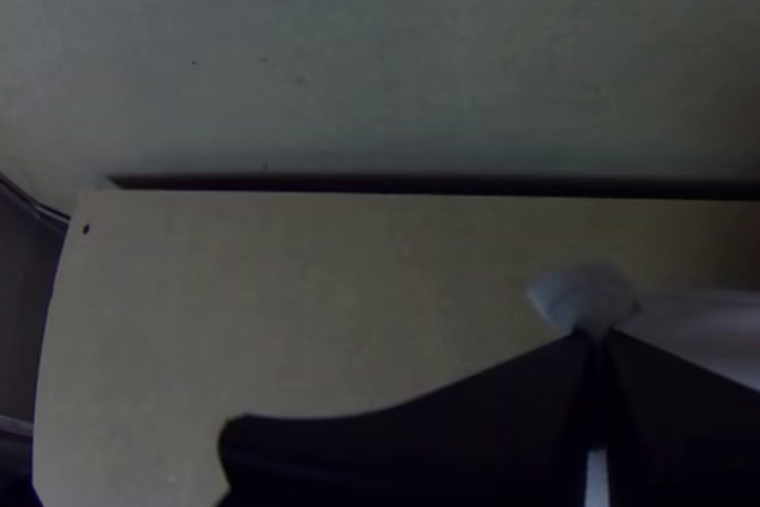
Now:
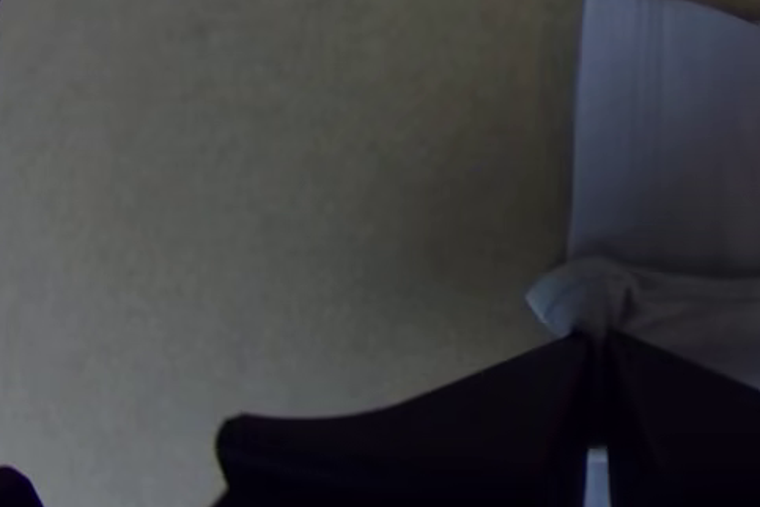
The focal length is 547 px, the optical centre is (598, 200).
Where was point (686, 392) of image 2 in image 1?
on the gripper
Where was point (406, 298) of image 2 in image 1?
out of view
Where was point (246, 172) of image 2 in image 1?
out of view
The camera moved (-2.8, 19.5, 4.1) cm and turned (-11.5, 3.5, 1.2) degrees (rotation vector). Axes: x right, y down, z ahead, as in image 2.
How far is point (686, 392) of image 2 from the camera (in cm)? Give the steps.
In image 1: it moves with the camera, so can't triangulate
Estimated depth: about 6.7 cm
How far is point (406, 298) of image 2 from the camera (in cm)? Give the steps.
In image 1: out of view, so can't triangulate
Estimated depth: about 12.0 cm
